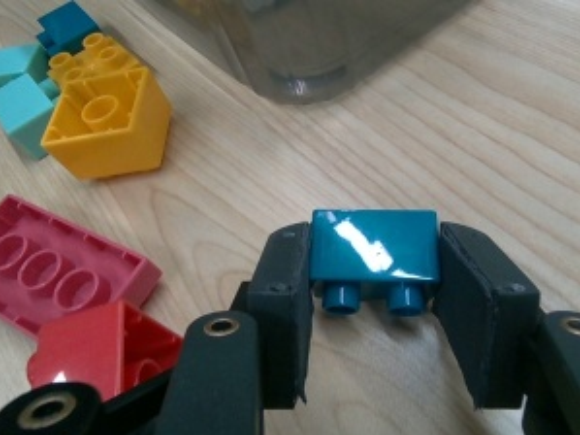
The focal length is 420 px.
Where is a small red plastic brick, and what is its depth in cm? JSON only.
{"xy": [32, 267], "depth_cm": 12.4}
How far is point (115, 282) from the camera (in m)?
0.12
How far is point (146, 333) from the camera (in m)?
0.10
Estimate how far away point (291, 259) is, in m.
0.08
